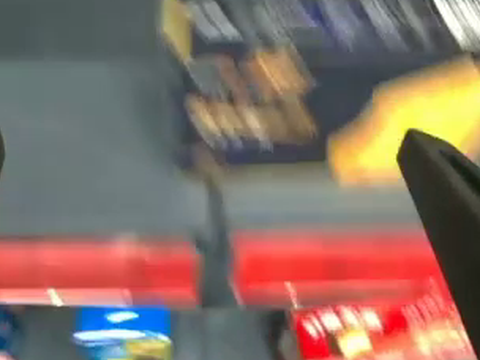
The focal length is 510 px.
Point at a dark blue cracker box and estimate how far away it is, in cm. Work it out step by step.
Position in the image: (123, 333)
Endpoints: (73, 337), (171, 337)
Apparent size = 171 - 73 = 98 px
True size ≈ 10.0 cm
Distance = focal length · true size / apparent size = 510 · 10.0 / 98 = 52.0 cm
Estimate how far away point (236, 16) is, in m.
0.22
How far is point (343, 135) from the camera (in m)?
0.25
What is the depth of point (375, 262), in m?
0.27
